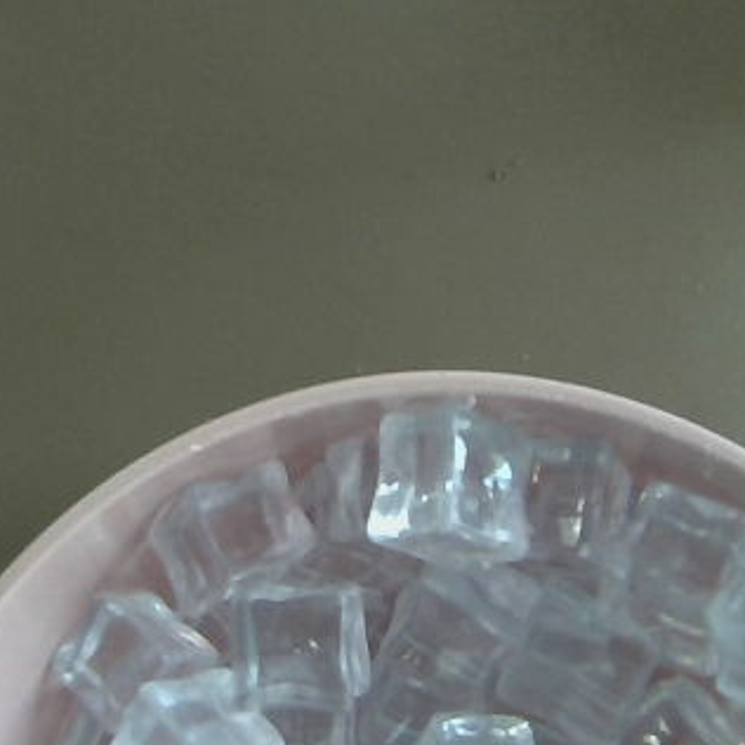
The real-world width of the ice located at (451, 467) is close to 2.6 cm.
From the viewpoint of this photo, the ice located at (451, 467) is 19.1 cm away.
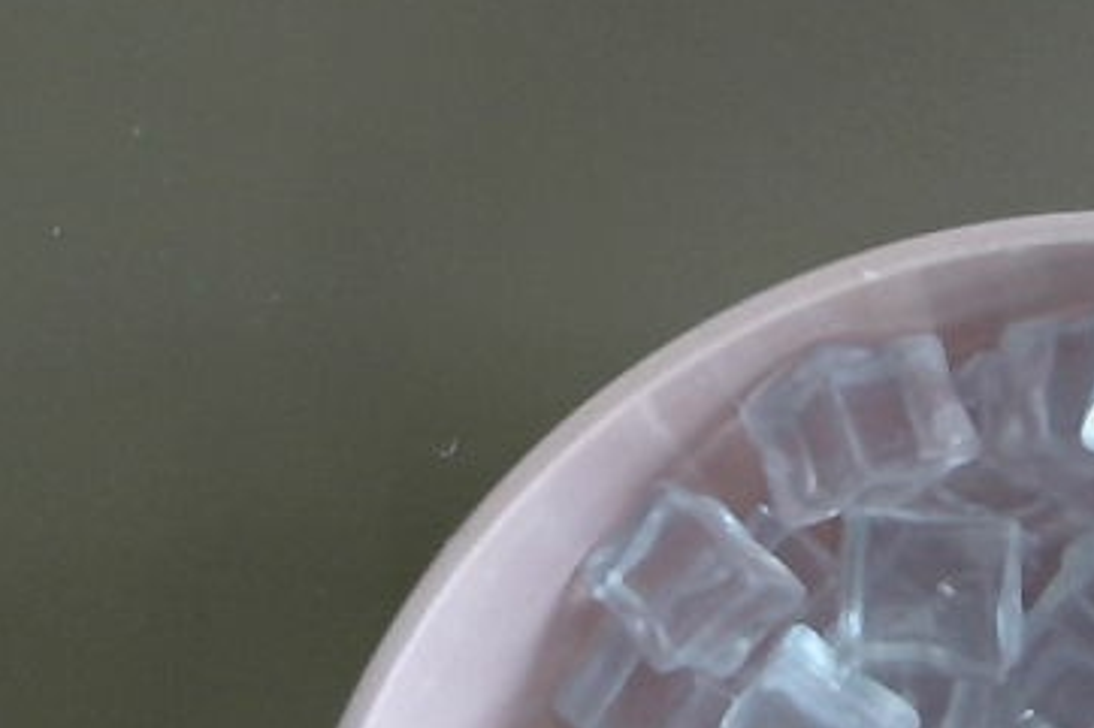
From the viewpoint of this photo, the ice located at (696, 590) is 20.7 cm away.
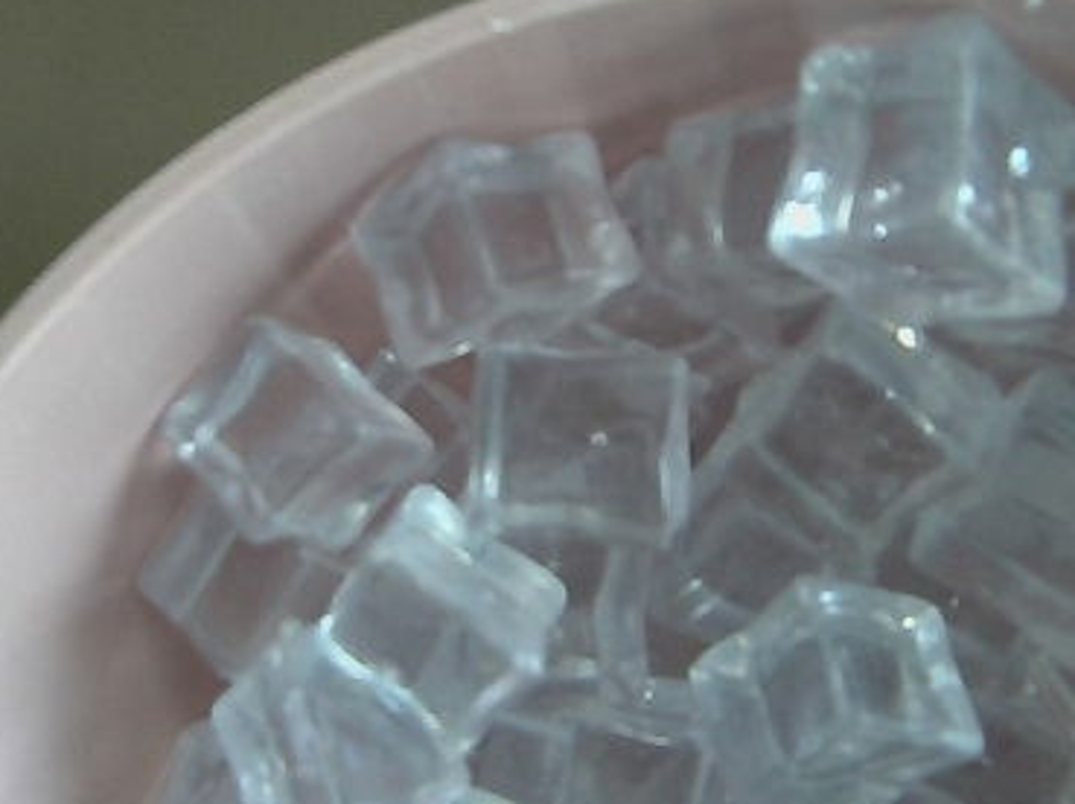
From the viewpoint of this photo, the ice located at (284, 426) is 16.7 cm away.
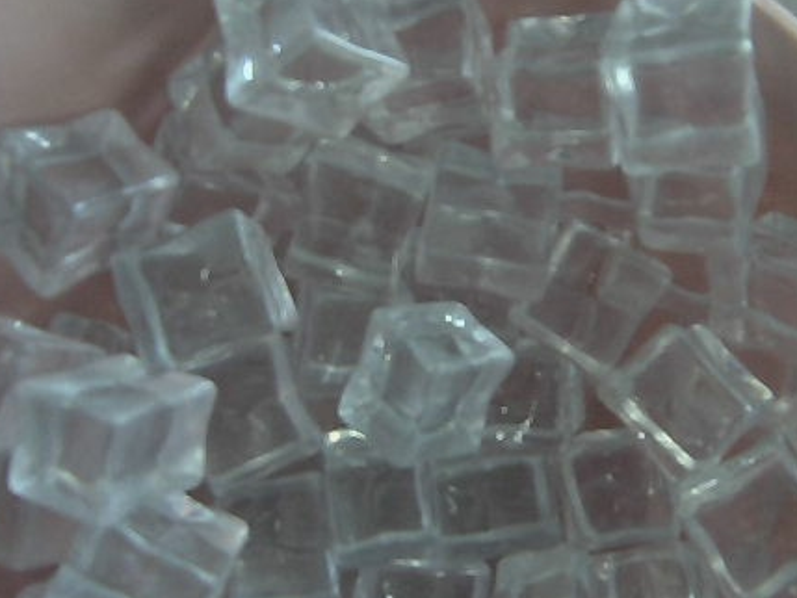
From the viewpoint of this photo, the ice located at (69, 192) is 15.0 cm away.
